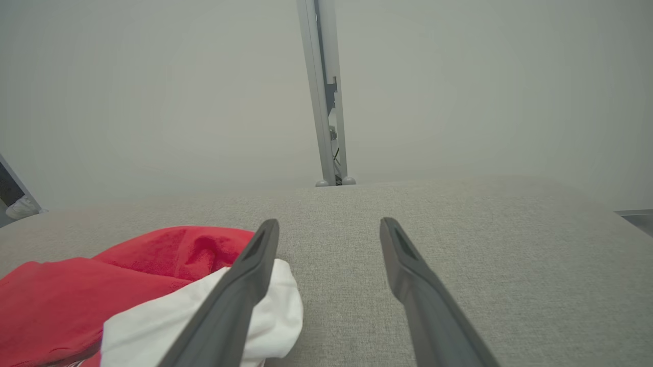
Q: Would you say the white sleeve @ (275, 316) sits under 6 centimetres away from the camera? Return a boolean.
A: false
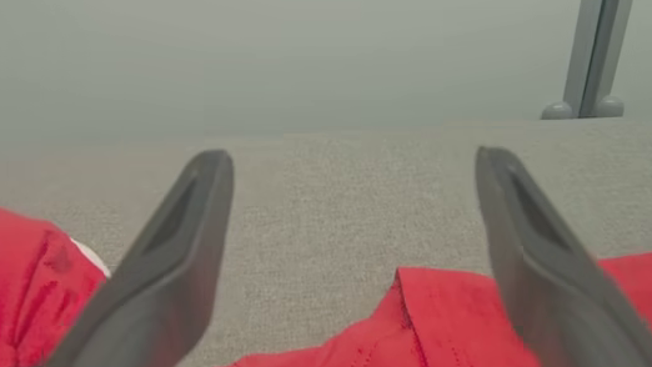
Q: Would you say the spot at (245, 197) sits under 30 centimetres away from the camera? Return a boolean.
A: false
